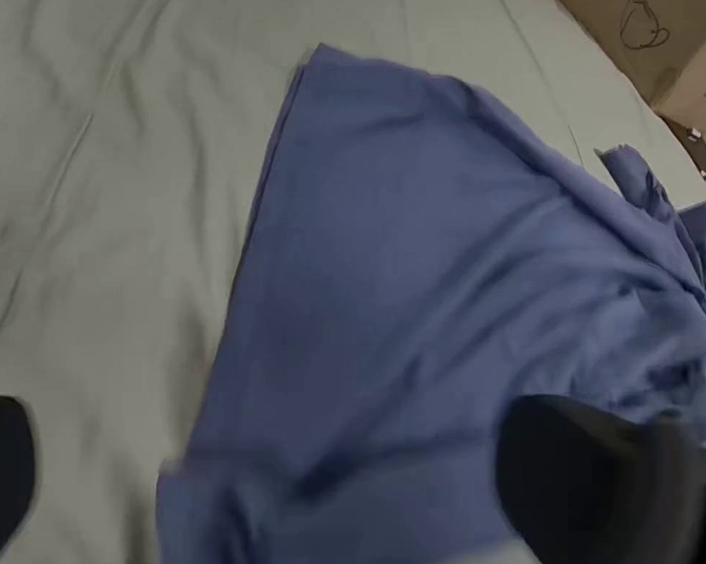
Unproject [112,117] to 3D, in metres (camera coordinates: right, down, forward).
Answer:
(-0.166, -0.113, 0.238)

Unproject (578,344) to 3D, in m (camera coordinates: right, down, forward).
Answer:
(0.172, 0.053, 0.290)

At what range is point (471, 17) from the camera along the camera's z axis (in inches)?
20.36

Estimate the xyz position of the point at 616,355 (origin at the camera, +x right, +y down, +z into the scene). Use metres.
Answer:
(0.216, 0.067, 0.299)

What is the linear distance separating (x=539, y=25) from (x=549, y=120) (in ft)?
1.145

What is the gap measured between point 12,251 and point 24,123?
10.6 centimetres

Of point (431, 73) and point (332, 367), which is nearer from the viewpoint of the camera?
point (332, 367)

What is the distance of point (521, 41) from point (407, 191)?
45.1 centimetres

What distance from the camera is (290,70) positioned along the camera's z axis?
1.047 ft

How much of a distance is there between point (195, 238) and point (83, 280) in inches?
2.74

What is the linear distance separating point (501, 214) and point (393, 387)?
0.555 feet

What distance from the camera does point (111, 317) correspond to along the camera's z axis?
19.2 cm

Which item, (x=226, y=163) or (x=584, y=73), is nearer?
(x=226, y=163)

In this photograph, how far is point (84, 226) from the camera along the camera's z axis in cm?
20.3

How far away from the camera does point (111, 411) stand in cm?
17.5

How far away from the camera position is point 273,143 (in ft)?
0.903

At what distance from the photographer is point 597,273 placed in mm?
331

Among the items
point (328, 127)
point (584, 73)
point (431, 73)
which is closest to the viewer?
point (328, 127)

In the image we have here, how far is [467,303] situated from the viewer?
272 mm

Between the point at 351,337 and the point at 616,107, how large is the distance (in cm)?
64.2

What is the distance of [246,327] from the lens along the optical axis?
21.7 cm

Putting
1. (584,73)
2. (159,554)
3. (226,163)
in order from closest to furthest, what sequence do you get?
(159,554) → (226,163) → (584,73)

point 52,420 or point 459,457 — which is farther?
point 459,457
